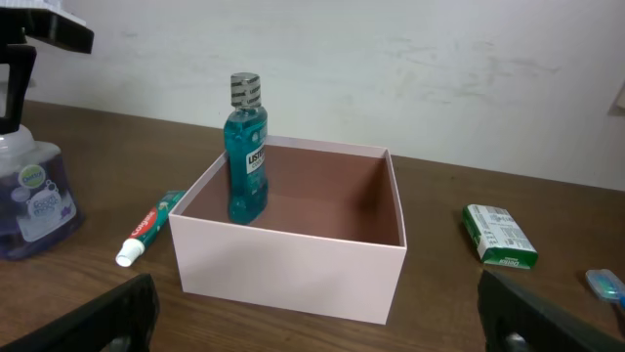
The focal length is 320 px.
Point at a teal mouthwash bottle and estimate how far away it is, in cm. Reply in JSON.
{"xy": [246, 123], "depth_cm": 33.3}
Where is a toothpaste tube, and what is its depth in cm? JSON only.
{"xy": [142, 238], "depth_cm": 33.8}
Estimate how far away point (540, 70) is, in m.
0.497
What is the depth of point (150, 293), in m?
0.092
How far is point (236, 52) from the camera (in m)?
0.600
